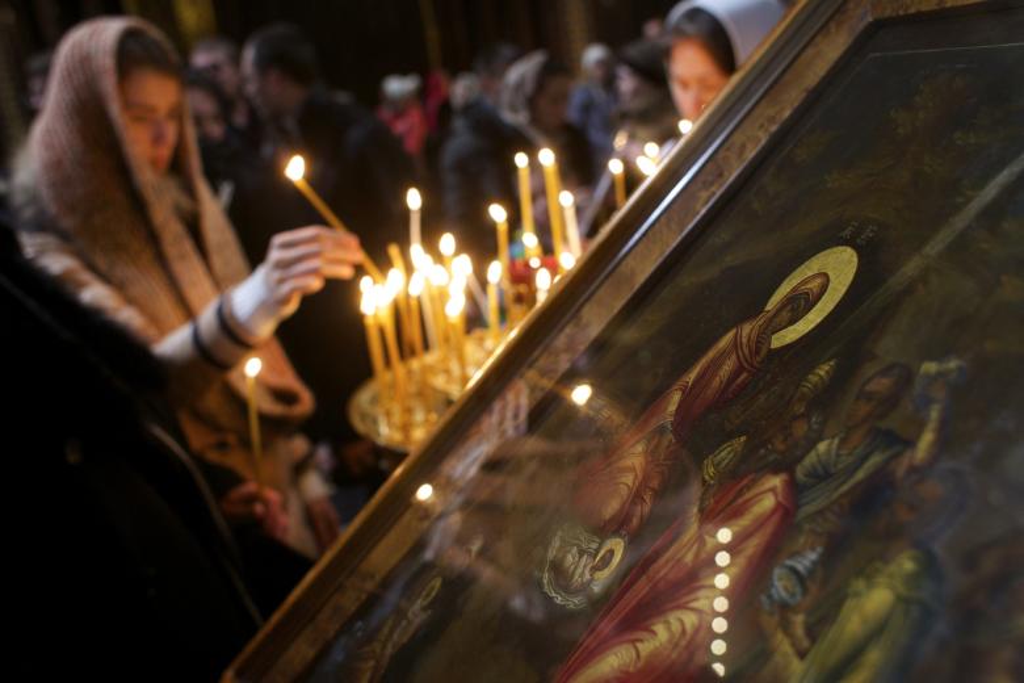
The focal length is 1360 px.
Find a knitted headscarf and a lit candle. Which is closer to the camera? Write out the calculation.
Knitted headscarf: at (138, 206), depth ≈ 174.9 cm
Lit candle: at (391, 340), depth ≈ 156.3 cm
Depths: 156.3 < 174.9
Answer: lit candle
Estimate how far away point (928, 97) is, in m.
1.031
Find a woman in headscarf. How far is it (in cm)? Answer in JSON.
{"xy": [176, 262], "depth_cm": 177.3}
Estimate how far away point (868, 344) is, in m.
0.975
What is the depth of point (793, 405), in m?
0.988
